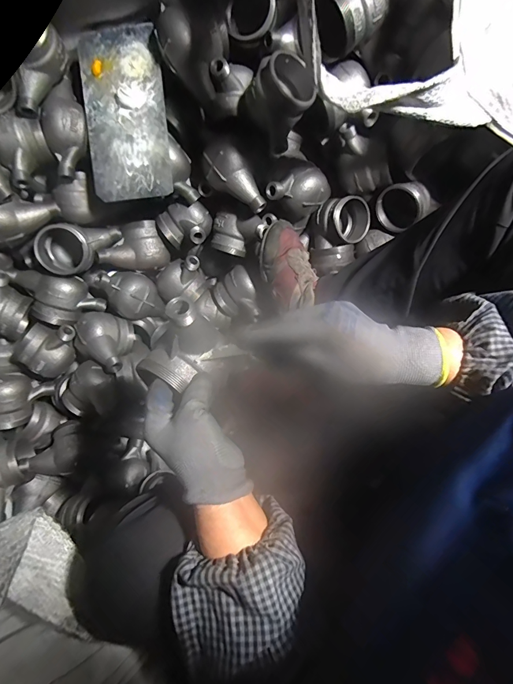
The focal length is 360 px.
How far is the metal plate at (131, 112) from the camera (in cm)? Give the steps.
Endpoints: (115, 25), (136, 200)
Real size ≈ 25.8 cm
Size in the image = sqrt((136 - 115)^2 + (200 - 25)^2) = 176 px
Distance from the camera = focal length * real size / size in the image = 360 * 25.8 / 176 = 52.8 cm
